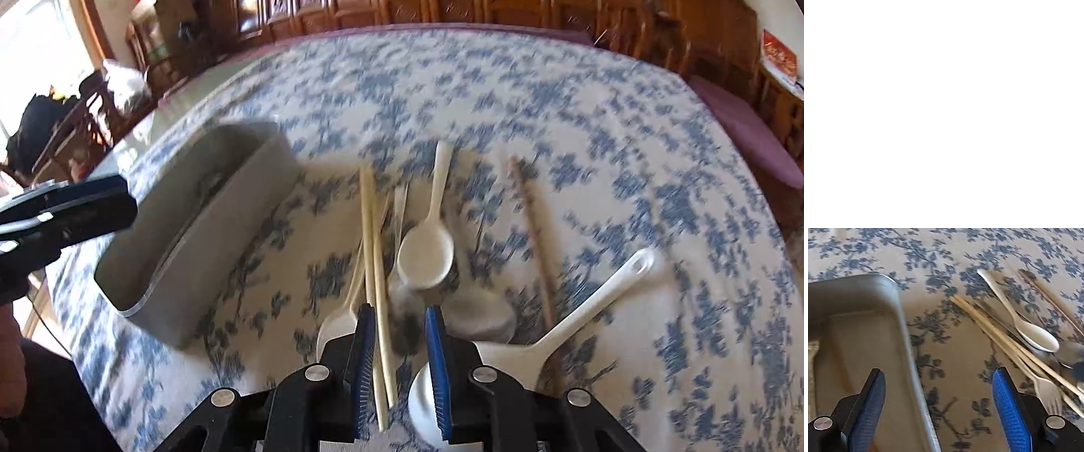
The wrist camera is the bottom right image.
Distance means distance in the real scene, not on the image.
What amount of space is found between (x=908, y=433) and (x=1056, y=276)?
30.5cm

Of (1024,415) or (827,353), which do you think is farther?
(827,353)

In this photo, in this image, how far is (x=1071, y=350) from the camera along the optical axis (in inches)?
10.55

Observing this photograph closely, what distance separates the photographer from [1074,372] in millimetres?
209

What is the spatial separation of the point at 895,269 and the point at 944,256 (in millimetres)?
77

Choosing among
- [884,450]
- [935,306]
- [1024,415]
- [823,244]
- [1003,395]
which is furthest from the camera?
[823,244]

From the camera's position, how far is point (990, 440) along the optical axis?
211mm

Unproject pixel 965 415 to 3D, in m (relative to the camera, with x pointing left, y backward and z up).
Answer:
(-0.018, -0.224, -0.069)

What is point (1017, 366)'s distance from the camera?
25.4cm

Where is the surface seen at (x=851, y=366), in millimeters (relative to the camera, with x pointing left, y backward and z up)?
(92, -237, -27)

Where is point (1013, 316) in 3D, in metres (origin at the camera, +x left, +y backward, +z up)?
(-0.080, -0.294, 0.026)

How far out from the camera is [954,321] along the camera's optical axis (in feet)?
0.935

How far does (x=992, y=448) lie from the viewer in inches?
8.13

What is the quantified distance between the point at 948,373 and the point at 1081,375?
125 mm

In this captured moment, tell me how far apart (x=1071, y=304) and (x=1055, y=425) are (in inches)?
11.43

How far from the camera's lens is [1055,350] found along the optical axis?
27.0 centimetres

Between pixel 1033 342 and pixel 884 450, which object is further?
pixel 1033 342

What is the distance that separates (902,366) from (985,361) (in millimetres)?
83

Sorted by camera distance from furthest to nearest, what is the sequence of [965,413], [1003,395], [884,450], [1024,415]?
[965,413], [884,450], [1003,395], [1024,415]

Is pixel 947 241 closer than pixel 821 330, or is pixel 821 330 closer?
pixel 821 330

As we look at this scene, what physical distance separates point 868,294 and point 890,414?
125mm

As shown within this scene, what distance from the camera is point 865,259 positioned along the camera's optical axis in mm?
335

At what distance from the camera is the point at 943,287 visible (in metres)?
0.315
